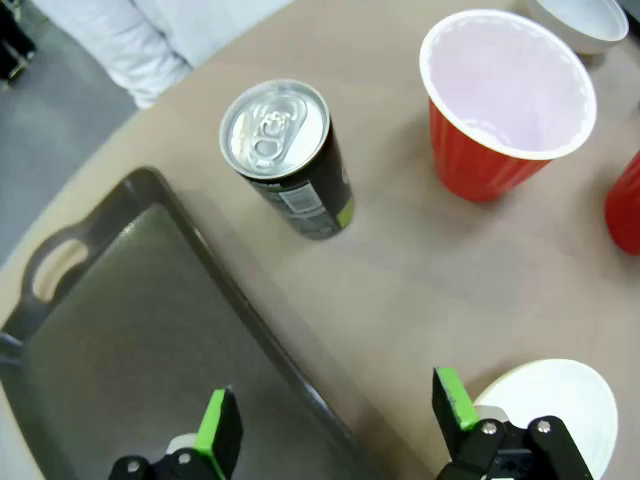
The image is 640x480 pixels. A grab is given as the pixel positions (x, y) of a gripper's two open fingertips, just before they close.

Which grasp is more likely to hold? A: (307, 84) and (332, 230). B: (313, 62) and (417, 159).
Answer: A

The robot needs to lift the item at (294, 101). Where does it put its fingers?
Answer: [[225, 188], [351, 125]]

